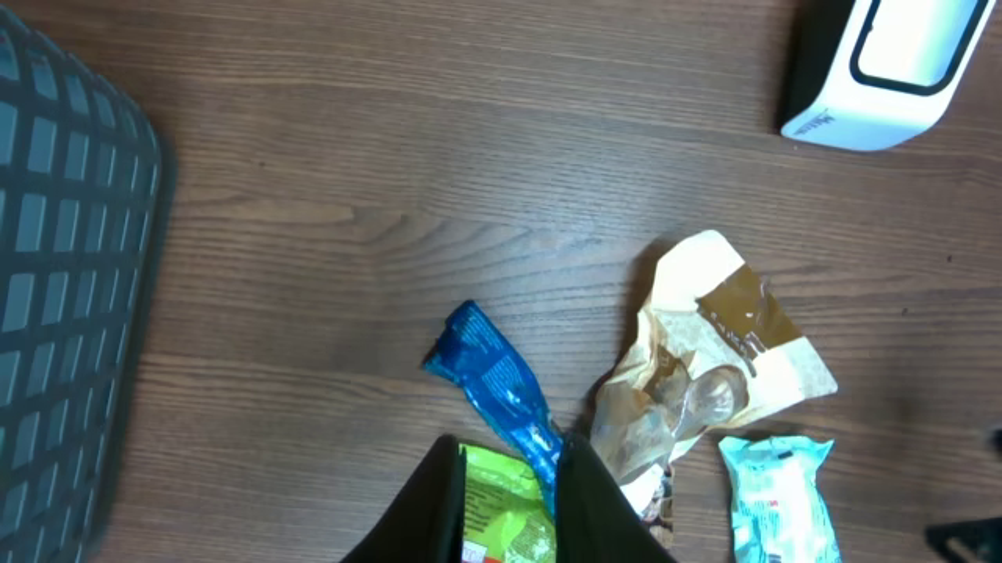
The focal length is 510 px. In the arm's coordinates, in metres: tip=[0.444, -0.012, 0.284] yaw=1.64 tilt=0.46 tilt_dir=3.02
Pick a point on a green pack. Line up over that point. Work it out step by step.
Green pack: pixel (509, 534)
Going straight down, the gripper lands at: (466, 327)
Error right in the image ≈ 0.030 m
Error up in the image ≈ -0.142 m
Image right, in the arm's axes = (cos(yaw), sin(yaw)) = (cos(1.64), sin(1.64)) = (-0.069, 0.998)
Image up, in the arm's axes = (-sin(yaw), cos(yaw)) = (-0.998, -0.069)
Move = error right × image right + error up × image up = 0.030 × (-0.069, 0.998) + (-0.142) × (-0.998, -0.069) = (0.140, 0.040) m
Target = tip + move = (0.444, -0.012) + (0.140, 0.040) = (0.584, 0.028) m
Length of the move = √(0.140² + 0.040²) = 0.146 m
Lined up to begin with (within 0.02 m)? 0.146 ≥ 0.02, so no
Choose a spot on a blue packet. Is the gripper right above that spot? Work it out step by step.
Blue packet: pixel (475, 358)
Going straight down, the gripper lands at: (466, 327)
Error right in the image ≈ 0.006 m
Error up in the image ≈ -0.023 m
Image right, in the arm's axes = (cos(yaw), sin(yaw)) = (cos(1.64), sin(1.64)) = (-0.069, 0.998)
Image up, in the arm's axes = (-sin(yaw), cos(yaw)) = (-0.998, -0.069)
Move = error right × image right + error up × image up = 0.006 × (-0.069, 0.998) + (-0.023) × (-0.998, -0.069) = (0.023, 0.008) m
Target = tip + move = (0.444, -0.012) + (0.023, 0.008) = (0.467, -0.004) m
Length of the move = √(0.023² + 0.008²) = 0.024 m
Lined up (within 0.02 m)? 0.024 ≥ 0.02, so no
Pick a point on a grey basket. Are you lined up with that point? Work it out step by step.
Grey basket: pixel (85, 205)
Going straight down, the gripper lands at: (466, 327)
Error right in the image ≈ -0.202 m
Error up in the image ≈ 0.071 m
Image right, in the arm's axes = (cos(yaw), sin(yaw)) = (cos(1.64), sin(1.64)) = (-0.069, 0.998)
Image up, in the arm's axes = (-sin(yaw), cos(yaw)) = (-0.998, -0.069)
Move = error right × image right + error up × image up = -0.202 × (-0.069, 0.998) + 0.071 × (-0.998, -0.069) = (-0.057, -0.206) m
Target = tip + move = (0.444, -0.012) + (-0.057, -0.206) = (0.387, -0.218) m
Length of the move = √((-0.057)² + (-0.206)²) = 0.214 m
Lined up (within 0.02 m)? 0.214 ≥ 0.02, so no
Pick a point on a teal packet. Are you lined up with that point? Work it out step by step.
Teal packet: pixel (780, 523)
Going straight down, the gripper lands at: (466, 327)
Error right in the image ≈ 0.237 m
Error up in the image ≈ -0.148 m
Image right, in the arm's axes = (cos(yaw), sin(yaw)) = (cos(1.64), sin(1.64)) = (-0.069, 0.998)
Image up, in the arm's axes = (-sin(yaw), cos(yaw)) = (-0.998, -0.069)
Move = error right × image right + error up × image up = 0.237 × (-0.069, 0.998) + (-0.148) × (-0.998, -0.069) = (0.131, 0.247) m
Target = tip + move = (0.444, -0.012) + (0.131, 0.247) = (0.575, 0.235) m
Length of the move = √(0.131² + 0.247²) = 0.280 m
Lined up (within 0.02 m)? 0.280 ≥ 0.02, so no
